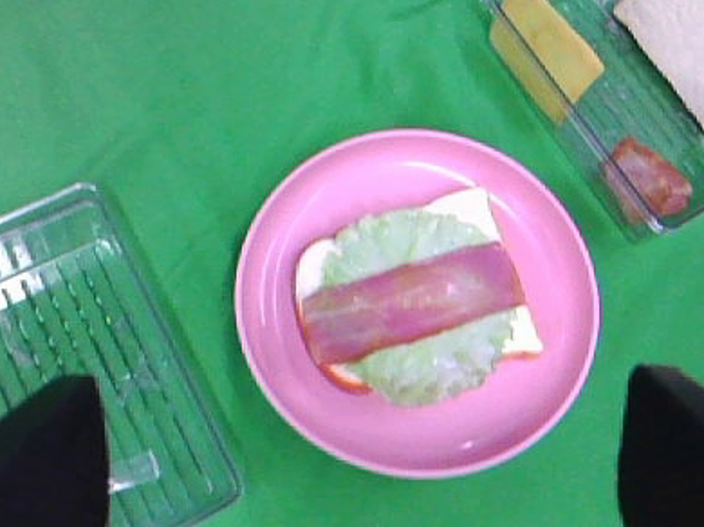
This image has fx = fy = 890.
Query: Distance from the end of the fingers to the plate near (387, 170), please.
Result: 435 mm
